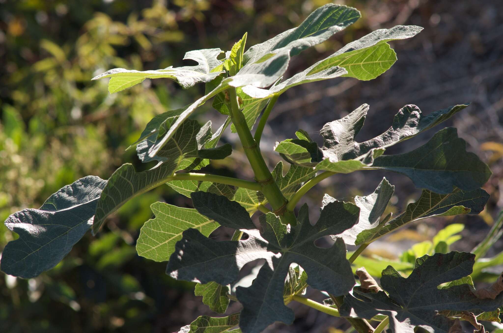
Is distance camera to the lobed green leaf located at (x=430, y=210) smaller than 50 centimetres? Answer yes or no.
No

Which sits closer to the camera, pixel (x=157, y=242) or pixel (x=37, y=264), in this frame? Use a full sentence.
The nearer to the camera, of pixel (x=157, y=242) and pixel (x=37, y=264), is pixel (x=37, y=264).

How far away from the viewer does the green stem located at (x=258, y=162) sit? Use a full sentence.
The scene depth at the green stem located at (x=258, y=162) is 67.4 centimetres.

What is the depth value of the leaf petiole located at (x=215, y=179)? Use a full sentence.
The leaf petiole located at (x=215, y=179) lies at roughly 67.2 centimetres from the camera.

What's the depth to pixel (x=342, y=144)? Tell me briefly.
The distance from the camera to pixel (x=342, y=144) is 67.6 centimetres.

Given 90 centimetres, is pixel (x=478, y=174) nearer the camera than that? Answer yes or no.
Yes

